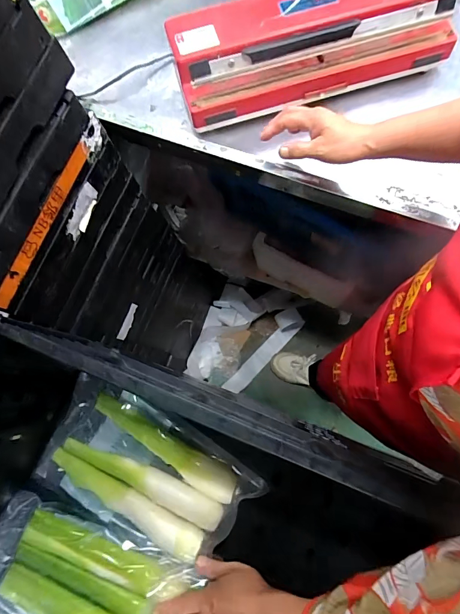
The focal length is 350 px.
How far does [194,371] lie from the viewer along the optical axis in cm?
121.7

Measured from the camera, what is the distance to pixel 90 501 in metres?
0.517

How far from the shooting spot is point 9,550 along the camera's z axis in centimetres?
49.9

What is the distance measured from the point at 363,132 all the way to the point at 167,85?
38.0 centimetres

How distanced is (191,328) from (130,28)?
2.445 feet

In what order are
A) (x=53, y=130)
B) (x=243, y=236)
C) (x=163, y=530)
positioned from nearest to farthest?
(x=53, y=130) < (x=163, y=530) < (x=243, y=236)

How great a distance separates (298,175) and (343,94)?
177mm

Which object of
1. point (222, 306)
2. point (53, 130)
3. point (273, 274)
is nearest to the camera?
point (53, 130)

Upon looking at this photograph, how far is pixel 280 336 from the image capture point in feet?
4.077

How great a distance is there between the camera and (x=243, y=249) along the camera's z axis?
97.1 cm

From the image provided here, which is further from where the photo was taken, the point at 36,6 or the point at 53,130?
the point at 36,6

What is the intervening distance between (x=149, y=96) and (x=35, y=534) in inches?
27.23

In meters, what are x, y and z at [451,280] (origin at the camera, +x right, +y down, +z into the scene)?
(0.181, -0.022, 0.268)

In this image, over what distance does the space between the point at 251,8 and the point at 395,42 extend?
0.725 feet

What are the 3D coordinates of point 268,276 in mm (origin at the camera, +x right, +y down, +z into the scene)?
(129, -95, 1081)

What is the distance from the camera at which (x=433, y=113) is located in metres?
0.392

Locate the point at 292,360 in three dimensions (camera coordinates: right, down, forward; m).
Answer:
(0.219, 0.182, 1.161)

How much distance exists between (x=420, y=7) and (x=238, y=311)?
927 millimetres

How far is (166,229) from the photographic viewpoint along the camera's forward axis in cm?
72.1

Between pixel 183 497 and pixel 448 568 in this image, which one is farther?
pixel 183 497

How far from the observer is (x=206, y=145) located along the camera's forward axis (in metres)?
0.547

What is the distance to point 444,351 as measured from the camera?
0.247 metres

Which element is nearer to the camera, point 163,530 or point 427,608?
point 427,608
